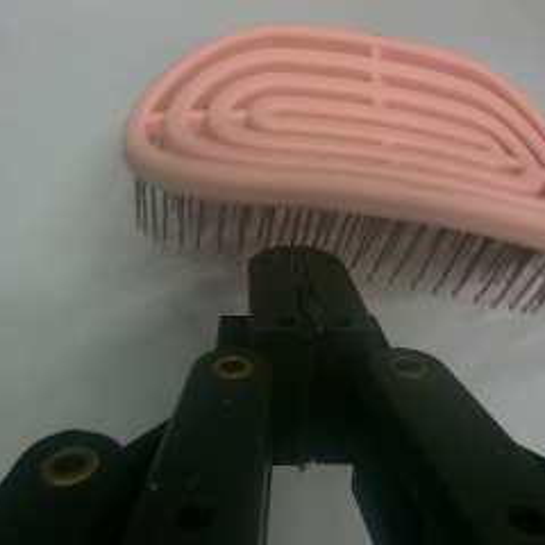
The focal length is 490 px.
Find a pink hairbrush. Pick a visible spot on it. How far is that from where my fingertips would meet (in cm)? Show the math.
Where the fingertips would meet: pixel (287, 305), depth: about 11.4 cm
Pink hairbrush: pixel (339, 141), depth: about 9.9 cm
Ahead = object depth - fingertip depth = 9.9 - 11.4 = -1.5 cm
Right of the fingertips: about 0.9 cm
Down from the fingertips: about -3.4 cm
Distance = sqrt(ahead^2 + right^2 + down^2) = sqrt((-1.5)^2 + 0.9^2 + (-3.4)^2) = 3.8 cm
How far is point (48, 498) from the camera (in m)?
0.05
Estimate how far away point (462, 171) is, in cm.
9.8
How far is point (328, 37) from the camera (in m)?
0.12
